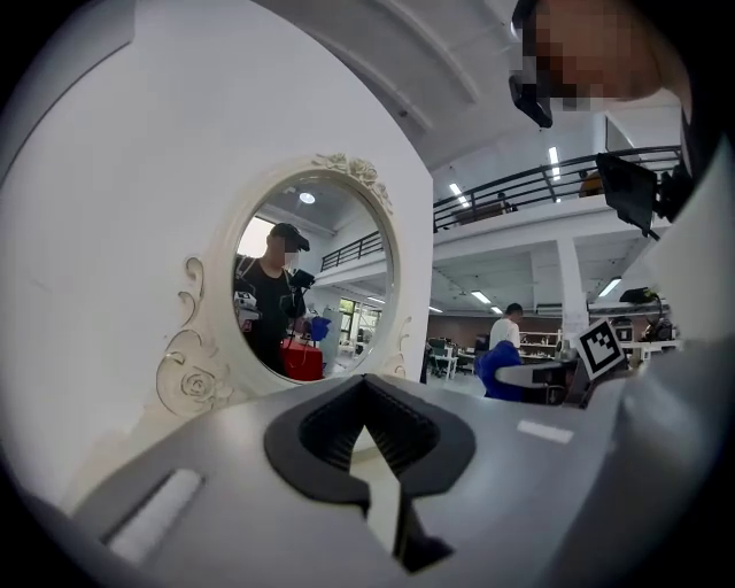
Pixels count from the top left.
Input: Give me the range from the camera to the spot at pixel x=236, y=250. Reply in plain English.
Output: The spot at pixel x=236, y=250 sits 284 mm from the camera.
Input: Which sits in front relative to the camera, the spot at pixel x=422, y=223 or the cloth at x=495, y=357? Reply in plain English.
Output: In the depth comparison of the spot at pixel x=422, y=223 and the cloth at x=495, y=357, the closer one is the cloth at x=495, y=357.
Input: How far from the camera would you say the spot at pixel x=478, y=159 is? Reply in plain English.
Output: The spot at pixel x=478, y=159 appears at a camera distance of 3015 mm.
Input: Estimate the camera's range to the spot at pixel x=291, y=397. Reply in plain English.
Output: The picture puts the spot at pixel x=291, y=397 at a depth of 73 mm.
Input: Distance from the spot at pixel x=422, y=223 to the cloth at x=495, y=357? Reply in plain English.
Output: The distance separating the cloth at x=495, y=357 and the spot at pixel x=422, y=223 is roughly 674 mm.
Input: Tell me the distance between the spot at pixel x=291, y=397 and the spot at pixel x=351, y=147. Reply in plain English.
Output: Measured in 3D, the distance from the spot at pixel x=291, y=397 to the spot at pixel x=351, y=147 is 712 mm.
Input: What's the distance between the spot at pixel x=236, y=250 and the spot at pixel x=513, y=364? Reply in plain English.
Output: The distance from the spot at pixel x=236, y=250 to the spot at pixel x=513, y=364 is 517 mm.
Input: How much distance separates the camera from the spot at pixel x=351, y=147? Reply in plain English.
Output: As far as I can tell, the spot at pixel x=351, y=147 is 512 mm from the camera.
